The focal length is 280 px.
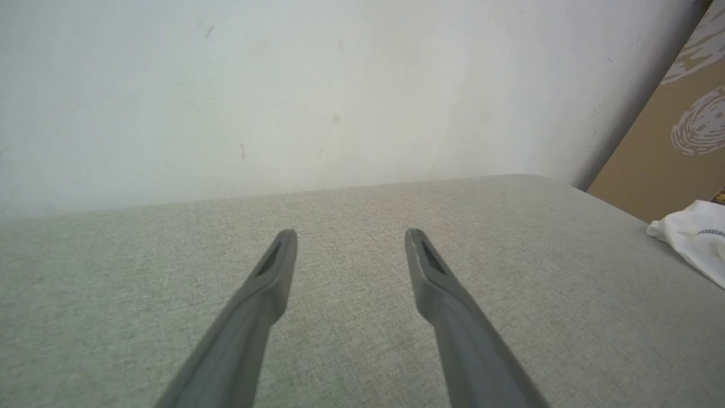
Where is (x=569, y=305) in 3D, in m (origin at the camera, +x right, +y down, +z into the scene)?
(0.142, 0.074, 0.184)

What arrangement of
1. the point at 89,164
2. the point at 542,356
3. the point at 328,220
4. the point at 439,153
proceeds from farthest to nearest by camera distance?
1. the point at 439,153
2. the point at 89,164
3. the point at 328,220
4. the point at 542,356

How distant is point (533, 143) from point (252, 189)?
66.8 cm

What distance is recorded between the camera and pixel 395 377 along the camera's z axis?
0.417 feet

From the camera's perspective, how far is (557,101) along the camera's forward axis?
64.4 centimetres

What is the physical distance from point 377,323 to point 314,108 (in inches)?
11.73

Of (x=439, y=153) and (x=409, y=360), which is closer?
(x=409, y=360)

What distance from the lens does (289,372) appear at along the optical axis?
12.3 centimetres

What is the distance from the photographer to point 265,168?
0.384 m

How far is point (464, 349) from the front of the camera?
2.33 inches

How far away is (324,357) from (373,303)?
0.139 feet

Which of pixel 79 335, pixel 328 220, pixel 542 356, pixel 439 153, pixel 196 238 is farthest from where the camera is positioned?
pixel 439 153

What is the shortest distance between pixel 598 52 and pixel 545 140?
0.730 ft

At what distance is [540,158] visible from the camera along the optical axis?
2.453ft

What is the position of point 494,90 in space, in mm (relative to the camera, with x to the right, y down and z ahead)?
(255, -201, 522)

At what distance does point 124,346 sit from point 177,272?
0.162 feet

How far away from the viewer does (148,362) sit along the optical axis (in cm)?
11.7

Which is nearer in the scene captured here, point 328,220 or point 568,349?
point 568,349

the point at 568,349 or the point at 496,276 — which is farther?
the point at 496,276

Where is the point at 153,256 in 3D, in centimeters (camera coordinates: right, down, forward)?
(-13.1, 3.8, 17.5)

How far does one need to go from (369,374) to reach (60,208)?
37.7 cm

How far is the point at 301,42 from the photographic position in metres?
0.323

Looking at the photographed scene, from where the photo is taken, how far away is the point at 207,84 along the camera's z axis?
0.301m
